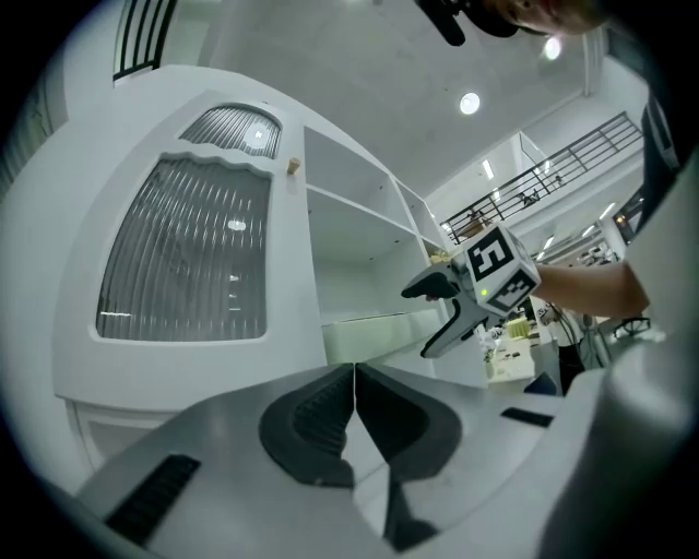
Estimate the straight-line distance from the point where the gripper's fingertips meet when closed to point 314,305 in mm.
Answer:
96

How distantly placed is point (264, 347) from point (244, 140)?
34.9 cm

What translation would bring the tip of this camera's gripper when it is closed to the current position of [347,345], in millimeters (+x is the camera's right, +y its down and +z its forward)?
(-12, 28, 82)

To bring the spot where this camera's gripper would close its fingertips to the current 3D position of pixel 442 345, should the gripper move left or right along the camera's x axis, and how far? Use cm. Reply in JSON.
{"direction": "right", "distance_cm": 12.5}

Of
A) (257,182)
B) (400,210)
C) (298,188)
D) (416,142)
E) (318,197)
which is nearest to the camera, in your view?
(257,182)

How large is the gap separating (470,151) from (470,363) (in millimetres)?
5697

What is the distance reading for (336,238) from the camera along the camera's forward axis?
458 mm

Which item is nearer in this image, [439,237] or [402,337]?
[402,337]

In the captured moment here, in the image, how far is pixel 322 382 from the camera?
7.7 cm

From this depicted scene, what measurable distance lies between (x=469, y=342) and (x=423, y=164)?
5.44 metres

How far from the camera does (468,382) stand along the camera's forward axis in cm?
58.5

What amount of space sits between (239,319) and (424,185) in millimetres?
5785

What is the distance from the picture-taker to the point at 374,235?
47.8 cm

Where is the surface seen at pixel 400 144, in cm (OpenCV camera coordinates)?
(134.5, -369.8, 368.2)

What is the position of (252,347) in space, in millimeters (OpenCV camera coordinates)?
(-90, 63, 132)

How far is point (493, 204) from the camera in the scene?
3.26 metres

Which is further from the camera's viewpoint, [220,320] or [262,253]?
[262,253]

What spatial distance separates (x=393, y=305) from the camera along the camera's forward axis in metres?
0.57

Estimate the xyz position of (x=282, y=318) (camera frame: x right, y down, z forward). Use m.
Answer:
(-0.071, 0.041, 0.160)

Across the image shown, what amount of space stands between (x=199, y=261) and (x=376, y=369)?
0.626 feet

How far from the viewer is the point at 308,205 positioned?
12.66 inches

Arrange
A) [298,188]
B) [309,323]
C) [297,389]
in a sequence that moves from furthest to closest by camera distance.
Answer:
[298,188]
[309,323]
[297,389]

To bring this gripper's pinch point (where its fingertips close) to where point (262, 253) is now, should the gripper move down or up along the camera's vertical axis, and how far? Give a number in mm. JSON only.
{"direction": "up", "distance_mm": 83}

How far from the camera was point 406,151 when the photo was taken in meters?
3.88

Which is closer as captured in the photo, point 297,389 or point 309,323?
point 297,389

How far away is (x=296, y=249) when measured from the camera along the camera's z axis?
7.93 inches

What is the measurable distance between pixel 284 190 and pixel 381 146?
197.33 inches
